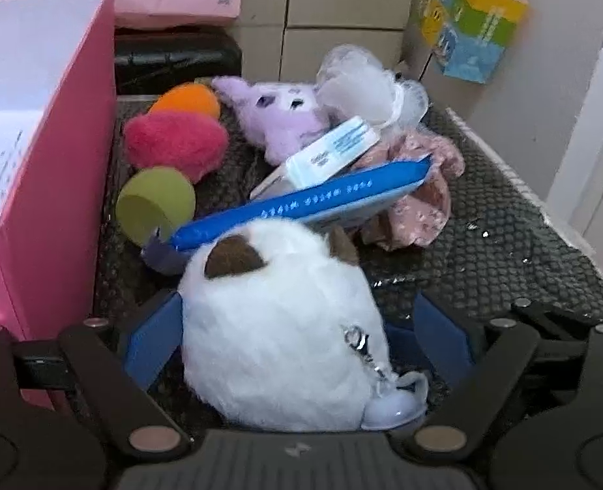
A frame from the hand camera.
**Could you tell me how far apart the surface at (422,76) and the surface at (450,39) really are?**
0.355 m

**Please report the distance between the lens and the surface at (444,241).**
0.289 m

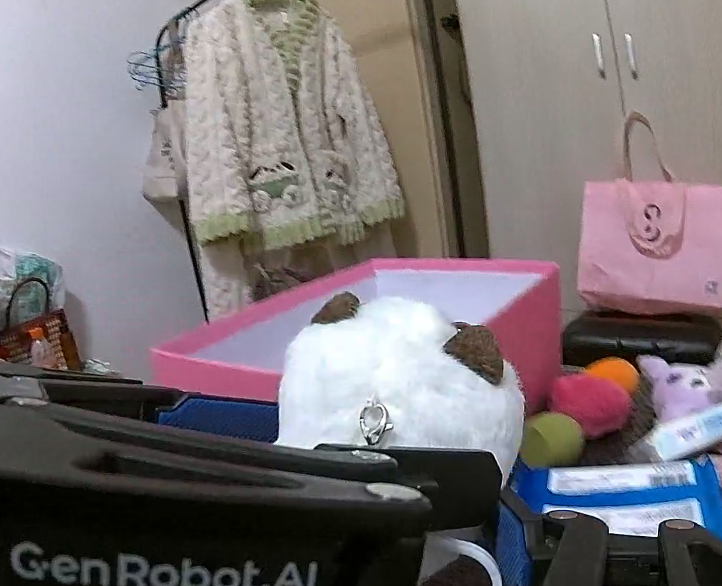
**Could you tell me how far apart the surface at (533,345) and the surface at (173,333) really are?**
1.474 m

**Please report the distance between the lens and the surface at (72,271).**
1.413 m

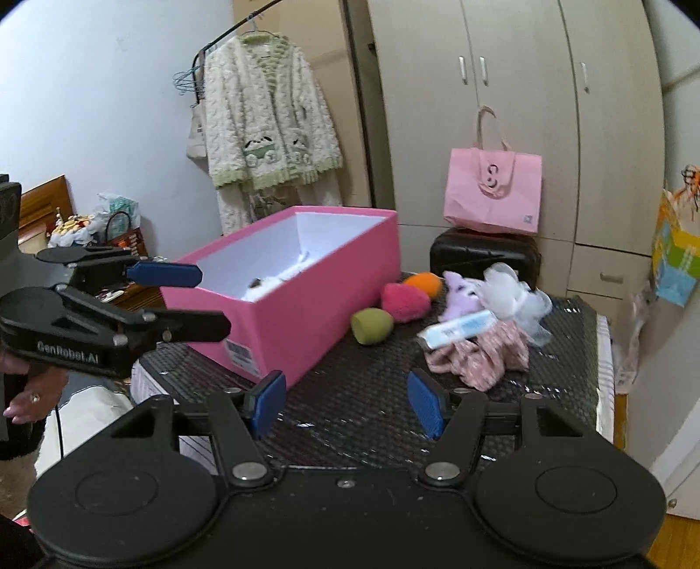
**Could you tell me how far apart the surface at (464,180) and the surface at (229,384) really are?**
0.935 m

**Please report the distance between the lens and the surface at (450,382).**
0.303 m

